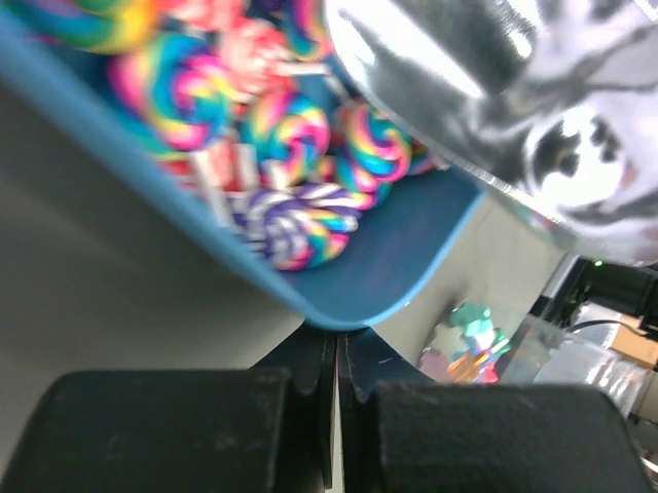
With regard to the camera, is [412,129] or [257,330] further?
[257,330]

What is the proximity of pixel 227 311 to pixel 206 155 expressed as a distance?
0.187 ft

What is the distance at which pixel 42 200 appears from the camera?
0.08 m

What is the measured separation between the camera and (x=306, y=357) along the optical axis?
3.29 inches

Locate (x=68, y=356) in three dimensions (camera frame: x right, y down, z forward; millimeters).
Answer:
(-65, 27, 97)

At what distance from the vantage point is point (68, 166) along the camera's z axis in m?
0.08

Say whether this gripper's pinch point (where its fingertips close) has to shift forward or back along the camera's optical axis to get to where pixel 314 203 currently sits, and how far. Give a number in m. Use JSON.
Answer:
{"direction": "back", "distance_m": 0.036}

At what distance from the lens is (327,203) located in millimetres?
115

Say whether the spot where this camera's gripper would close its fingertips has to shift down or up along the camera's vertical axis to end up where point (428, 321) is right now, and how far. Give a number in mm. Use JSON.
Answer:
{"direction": "down", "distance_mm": 25}

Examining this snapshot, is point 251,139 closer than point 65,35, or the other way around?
point 65,35

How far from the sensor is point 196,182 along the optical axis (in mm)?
88

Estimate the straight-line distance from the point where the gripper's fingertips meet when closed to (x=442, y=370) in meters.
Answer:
0.12

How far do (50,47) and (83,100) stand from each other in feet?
0.09

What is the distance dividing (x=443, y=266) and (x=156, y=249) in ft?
0.53

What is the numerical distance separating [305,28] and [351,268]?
2.57 inches

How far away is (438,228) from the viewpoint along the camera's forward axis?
12.2 centimetres

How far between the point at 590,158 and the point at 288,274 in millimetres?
96

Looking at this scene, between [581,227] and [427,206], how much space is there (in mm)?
51

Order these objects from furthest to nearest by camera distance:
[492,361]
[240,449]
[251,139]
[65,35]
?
[492,361] > [251,139] > [65,35] > [240,449]

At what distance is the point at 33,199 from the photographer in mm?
82

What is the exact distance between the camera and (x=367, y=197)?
123 mm

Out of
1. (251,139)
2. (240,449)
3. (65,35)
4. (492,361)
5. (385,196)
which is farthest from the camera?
(492,361)

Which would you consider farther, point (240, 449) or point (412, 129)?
point (412, 129)

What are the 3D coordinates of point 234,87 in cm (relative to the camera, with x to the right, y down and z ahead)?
(-2.3, -3.6, 9.1)

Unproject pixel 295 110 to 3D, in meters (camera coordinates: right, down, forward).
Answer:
(-0.010, -0.035, 0.102)

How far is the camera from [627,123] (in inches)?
4.34

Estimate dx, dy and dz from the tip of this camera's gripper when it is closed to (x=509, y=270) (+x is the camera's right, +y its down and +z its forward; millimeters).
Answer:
(134, -1, 158)
